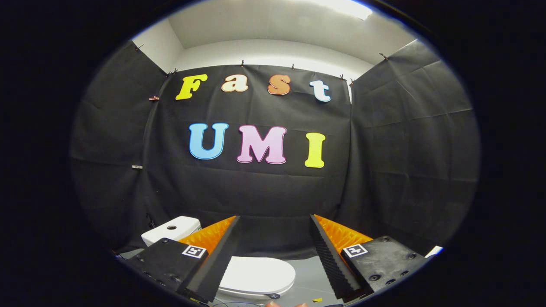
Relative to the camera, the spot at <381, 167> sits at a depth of 76.3 cm.
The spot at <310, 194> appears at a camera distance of 103.2 cm.
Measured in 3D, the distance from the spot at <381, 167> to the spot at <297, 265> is 114.6 cm.
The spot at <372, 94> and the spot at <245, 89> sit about 108.0 cm from each other.
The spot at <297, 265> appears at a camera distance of 83.5 cm.
